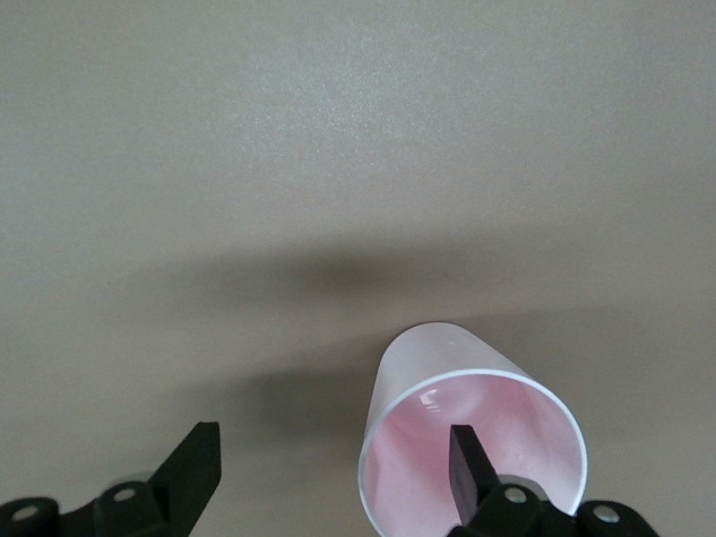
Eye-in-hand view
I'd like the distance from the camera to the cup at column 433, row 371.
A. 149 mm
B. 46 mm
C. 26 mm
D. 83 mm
A. 149 mm
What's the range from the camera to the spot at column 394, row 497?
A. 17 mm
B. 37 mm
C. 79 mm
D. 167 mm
D. 167 mm
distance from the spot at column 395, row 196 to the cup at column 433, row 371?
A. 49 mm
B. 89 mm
B. 89 mm
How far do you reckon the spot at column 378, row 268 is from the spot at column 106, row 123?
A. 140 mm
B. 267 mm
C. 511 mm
A. 140 mm
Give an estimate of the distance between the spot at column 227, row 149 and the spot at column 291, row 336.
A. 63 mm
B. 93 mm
B. 93 mm
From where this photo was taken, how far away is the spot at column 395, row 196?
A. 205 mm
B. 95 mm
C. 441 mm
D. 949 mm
A. 205 mm
